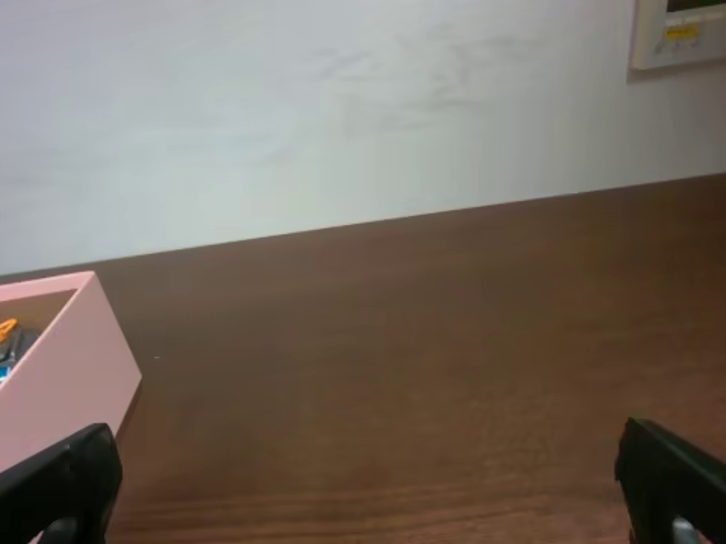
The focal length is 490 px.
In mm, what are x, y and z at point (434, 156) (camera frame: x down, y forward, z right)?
(-140, 593, 86)

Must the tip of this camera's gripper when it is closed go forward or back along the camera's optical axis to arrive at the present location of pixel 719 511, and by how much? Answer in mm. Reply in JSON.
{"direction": "back", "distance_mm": 28}

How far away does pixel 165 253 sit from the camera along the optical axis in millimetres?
630

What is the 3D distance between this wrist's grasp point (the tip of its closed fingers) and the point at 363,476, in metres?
0.219

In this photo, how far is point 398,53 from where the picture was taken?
53.6 centimetres

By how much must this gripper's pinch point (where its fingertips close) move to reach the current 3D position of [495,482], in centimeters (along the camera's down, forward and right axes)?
(8.6, 18.6, 7.7)

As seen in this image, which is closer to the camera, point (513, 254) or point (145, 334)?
point (145, 334)

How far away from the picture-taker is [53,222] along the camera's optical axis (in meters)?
0.611

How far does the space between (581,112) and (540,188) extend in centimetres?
9.8

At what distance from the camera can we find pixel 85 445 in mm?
86

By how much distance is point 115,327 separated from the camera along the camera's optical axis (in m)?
0.376

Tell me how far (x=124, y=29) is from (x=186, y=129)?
4.59 inches

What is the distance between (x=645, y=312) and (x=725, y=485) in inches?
14.73

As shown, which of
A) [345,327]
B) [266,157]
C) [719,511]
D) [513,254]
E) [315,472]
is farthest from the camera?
[266,157]

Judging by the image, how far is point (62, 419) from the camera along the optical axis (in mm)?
294

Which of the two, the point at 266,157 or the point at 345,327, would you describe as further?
the point at 266,157

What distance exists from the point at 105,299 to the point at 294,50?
332 millimetres

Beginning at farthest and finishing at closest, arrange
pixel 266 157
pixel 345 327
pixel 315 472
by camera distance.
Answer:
pixel 266 157 > pixel 345 327 > pixel 315 472

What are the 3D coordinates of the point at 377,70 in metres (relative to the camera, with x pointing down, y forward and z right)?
(-0.224, 0.543, 0.016)

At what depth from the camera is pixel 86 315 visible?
0.338 metres

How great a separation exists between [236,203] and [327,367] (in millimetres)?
304

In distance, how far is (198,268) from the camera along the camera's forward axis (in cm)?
58.0

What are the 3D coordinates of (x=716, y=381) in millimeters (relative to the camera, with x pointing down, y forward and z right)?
(72, 324, 232)

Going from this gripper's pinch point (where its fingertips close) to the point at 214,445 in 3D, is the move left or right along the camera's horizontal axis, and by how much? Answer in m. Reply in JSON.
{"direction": "left", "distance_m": 0.100}

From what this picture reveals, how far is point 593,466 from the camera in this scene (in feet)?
0.924

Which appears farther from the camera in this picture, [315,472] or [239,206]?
[239,206]

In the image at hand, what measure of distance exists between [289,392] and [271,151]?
1.052 ft
